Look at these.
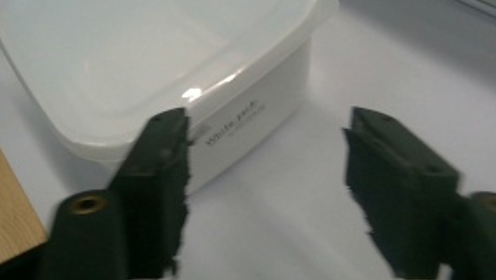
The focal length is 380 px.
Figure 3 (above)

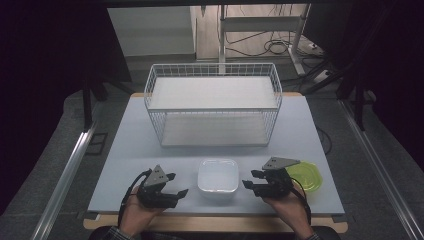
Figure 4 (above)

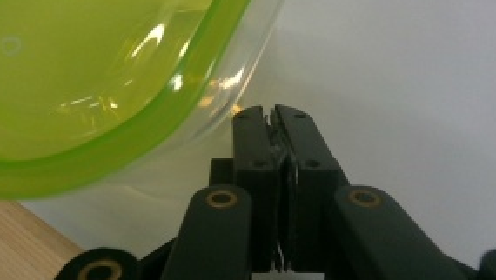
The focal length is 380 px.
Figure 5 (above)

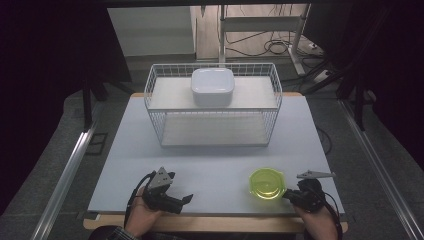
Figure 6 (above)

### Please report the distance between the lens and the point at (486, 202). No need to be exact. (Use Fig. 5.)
6 inches

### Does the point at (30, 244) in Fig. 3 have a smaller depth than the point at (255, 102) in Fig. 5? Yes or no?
no

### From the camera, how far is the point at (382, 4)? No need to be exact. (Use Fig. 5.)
7 inches

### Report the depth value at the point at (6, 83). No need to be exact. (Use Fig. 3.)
9 inches

